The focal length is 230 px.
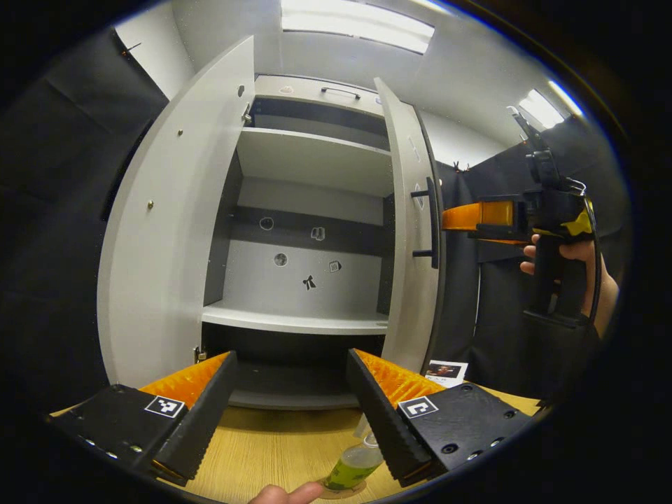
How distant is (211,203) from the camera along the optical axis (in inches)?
12.07

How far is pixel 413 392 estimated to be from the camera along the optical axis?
0.287 ft

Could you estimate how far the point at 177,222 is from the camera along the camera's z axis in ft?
0.63

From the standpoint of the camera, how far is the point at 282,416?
1.379ft

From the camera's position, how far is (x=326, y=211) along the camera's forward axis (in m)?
0.69

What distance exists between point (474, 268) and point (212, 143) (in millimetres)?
1384

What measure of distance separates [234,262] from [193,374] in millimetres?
553

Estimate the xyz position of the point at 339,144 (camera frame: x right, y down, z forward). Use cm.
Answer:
(1.6, -27.4, 46.0)

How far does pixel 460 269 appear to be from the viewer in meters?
1.13

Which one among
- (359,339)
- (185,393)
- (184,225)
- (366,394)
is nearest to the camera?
(185,393)

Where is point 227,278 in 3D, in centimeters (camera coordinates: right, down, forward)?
(-30.5, 8.7, 58.8)

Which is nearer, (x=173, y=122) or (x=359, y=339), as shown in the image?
(x=173, y=122)

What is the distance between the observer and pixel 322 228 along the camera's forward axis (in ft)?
2.23

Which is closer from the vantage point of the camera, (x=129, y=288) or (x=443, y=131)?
(x=129, y=288)

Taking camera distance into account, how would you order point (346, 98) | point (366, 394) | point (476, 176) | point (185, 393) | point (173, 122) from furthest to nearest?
point (476, 176) → point (346, 98) → point (173, 122) → point (366, 394) → point (185, 393)

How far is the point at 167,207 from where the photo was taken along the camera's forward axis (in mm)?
164

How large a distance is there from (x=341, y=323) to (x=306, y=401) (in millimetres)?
207

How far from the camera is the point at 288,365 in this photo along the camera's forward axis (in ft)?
1.86

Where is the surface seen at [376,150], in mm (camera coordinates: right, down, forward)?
(102, -266, 477)

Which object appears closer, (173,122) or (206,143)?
(173,122)

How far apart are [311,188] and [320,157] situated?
0.18m

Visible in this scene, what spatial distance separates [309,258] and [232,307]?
0.901 ft

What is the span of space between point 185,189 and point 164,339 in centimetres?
18.7
